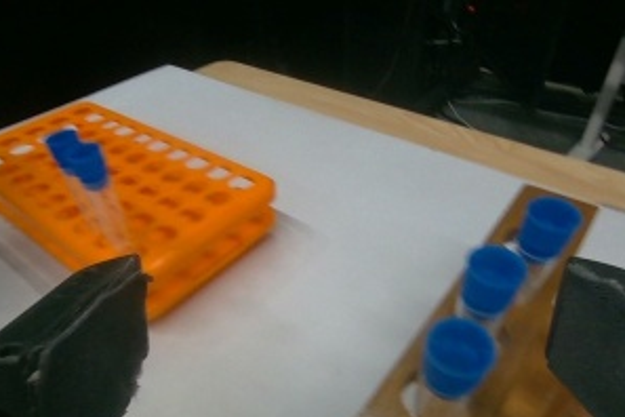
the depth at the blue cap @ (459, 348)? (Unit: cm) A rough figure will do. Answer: 11 cm.
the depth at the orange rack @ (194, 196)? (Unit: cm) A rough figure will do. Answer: 30 cm.
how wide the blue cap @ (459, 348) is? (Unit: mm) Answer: 17 mm.
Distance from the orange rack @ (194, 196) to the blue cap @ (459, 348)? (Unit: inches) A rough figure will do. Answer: 9 in.
